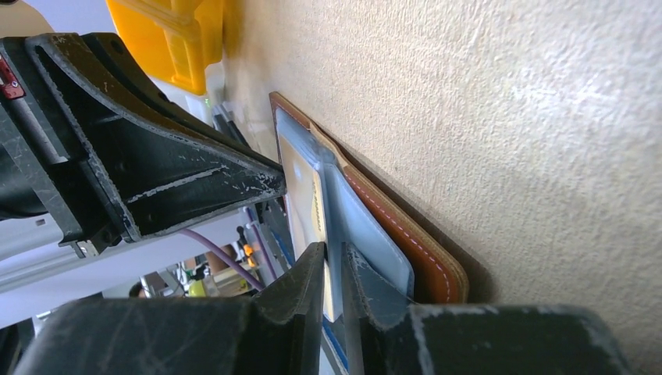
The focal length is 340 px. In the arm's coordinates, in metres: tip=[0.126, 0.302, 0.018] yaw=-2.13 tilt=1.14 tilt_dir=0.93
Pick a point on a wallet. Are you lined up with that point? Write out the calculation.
Wallet: pixel (442, 283)
Spot straight below the gripper: (334, 251)
Offset right in the image ≈ 0.052 m
Offset up in the image ≈ 0.045 m (as if seen from straight overhead; perspective puts the point's pixel below the landing spot)
Image right, in the arm's axes = (cos(yaw), sin(yaw)) = (cos(-2.13), sin(-2.13)) = (-0.531, -0.848)
Image up, in the arm's axes = (-sin(yaw), cos(yaw)) = (0.848, -0.531)
Move = offset right × image right + offset up × image up = 0.052 × (-0.531, -0.848) + 0.045 × (0.848, -0.531) = (0.011, -0.068) m
New position = tip + move = (0.126, 0.302) + (0.011, -0.068) = (0.137, 0.234) m
Distance to move = √(0.011² + (-0.068)²) = 0.069 m
Lined up (within 0.02 m)? 0.069 ≥ 0.02, so no
